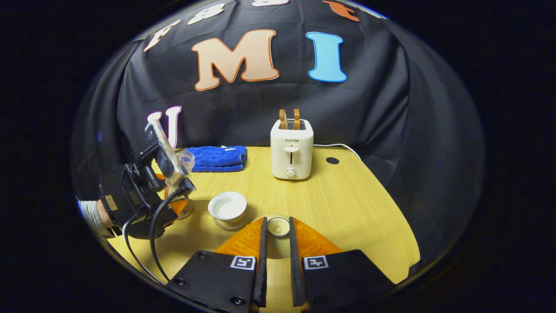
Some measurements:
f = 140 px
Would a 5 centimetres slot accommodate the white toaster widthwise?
No.

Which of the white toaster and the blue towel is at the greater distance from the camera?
The blue towel.

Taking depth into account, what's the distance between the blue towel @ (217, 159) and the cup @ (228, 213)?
About 32.1 centimetres.

